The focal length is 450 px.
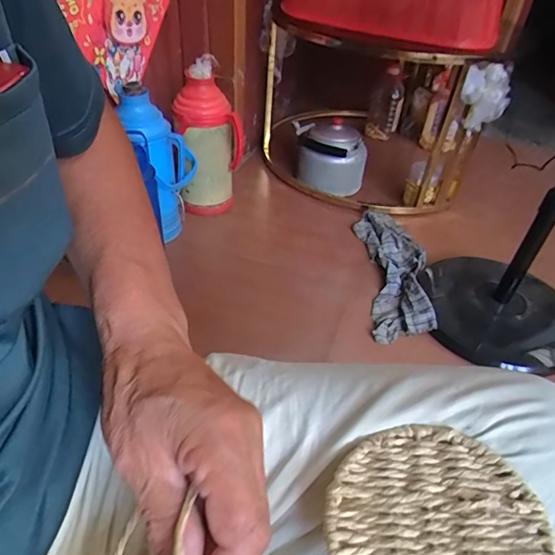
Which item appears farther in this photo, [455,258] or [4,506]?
[455,258]

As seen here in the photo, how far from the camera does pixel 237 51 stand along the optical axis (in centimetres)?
126.7

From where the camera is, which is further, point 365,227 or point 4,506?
point 365,227

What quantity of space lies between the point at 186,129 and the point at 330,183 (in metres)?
0.480

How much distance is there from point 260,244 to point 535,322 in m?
0.726

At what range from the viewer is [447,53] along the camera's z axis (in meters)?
1.095

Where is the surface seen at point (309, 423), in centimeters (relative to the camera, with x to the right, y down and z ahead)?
(2.1, 9.5, 29.1)

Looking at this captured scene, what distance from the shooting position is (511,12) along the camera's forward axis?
4.372ft

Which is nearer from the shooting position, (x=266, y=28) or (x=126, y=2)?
(x=126, y=2)

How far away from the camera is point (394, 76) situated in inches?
64.67

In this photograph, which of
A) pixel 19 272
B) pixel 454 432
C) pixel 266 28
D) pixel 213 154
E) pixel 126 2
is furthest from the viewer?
pixel 266 28

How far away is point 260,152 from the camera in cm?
154.9

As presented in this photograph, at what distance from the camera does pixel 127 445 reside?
0.222m

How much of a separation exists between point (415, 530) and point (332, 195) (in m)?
1.227

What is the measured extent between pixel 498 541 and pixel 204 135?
3.583 feet

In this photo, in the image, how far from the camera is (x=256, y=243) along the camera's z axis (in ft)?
4.354

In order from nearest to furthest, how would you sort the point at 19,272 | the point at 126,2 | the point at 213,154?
the point at 19,272 → the point at 126,2 → the point at 213,154

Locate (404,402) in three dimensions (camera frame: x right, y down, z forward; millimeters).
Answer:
(80, 79, 286)

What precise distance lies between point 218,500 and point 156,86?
4.332 feet

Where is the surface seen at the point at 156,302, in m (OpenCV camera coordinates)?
(-0.077, 0.016, 0.286)

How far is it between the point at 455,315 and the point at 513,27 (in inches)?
35.38

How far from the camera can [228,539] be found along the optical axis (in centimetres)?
19.1

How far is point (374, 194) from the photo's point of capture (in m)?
1.603
